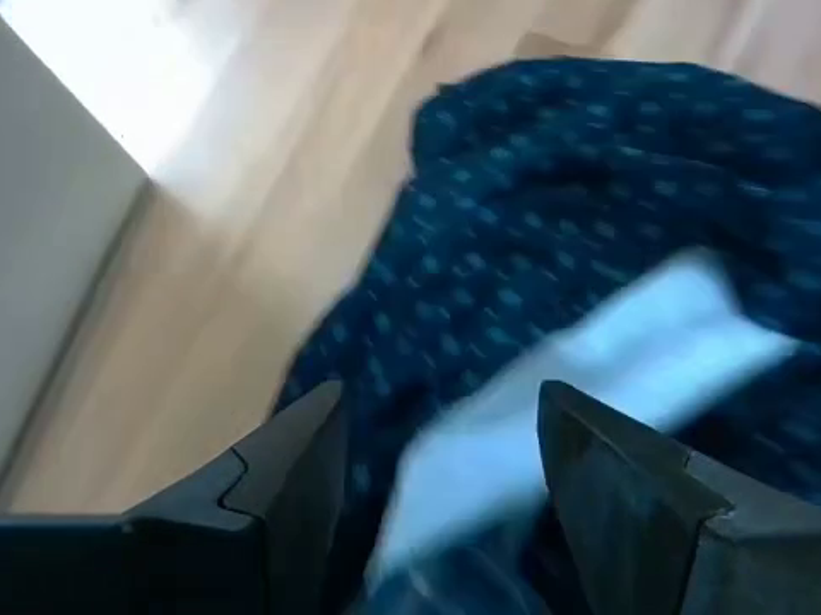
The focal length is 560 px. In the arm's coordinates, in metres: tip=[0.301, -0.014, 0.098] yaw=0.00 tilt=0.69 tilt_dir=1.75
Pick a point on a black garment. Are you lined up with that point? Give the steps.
Black garment: pixel (597, 163)
Where the gripper would land if lowered straight down: (464, 443)
Gap right in the picture ~ 0.054 m
Gap up in the picture ~ 0.106 m
Picture right, in the arm's axes = (cos(yaw), sin(yaw)) = (cos(0.00), sin(0.00)) = (1.000, 0.000)
Picture up, in the arm's axes = (-sin(yaw), cos(yaw)) = (0.000, 1.000)
Move = gap right * picture right + gap up * picture up = 0.054 * (1.000, 0.000) + 0.106 * (0.000, 1.000) = (0.054, 0.106) m
Target = tip + move = (0.301, -0.014) + (0.054, 0.106) = (0.355, 0.092) m
Length of the move = sqrt(0.054**2 + 0.106**2) = 0.119 m
Lined up (within 0.02 m)? 0.119 >= 0.02, so no
